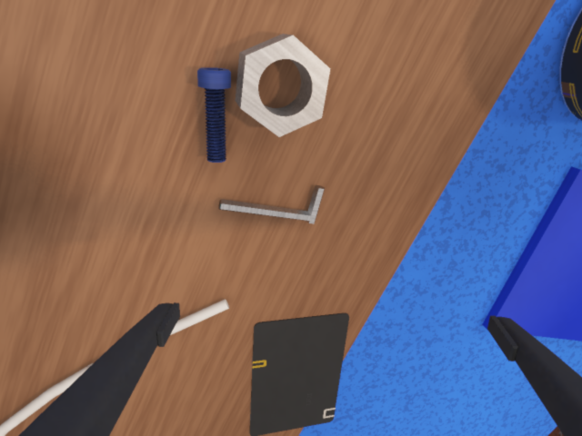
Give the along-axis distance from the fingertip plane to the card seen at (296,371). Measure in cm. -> Estimated 8.1 centimetres.
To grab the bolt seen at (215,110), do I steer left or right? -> Easy: left.
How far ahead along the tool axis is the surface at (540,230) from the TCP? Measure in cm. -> Around 11.3 centimetres forward.
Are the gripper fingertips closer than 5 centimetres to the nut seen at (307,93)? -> nope
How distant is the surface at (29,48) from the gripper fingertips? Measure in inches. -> My estimate: 5.4 inches.
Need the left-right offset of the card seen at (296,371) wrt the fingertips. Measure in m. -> Best guess: 0.016 metres left.
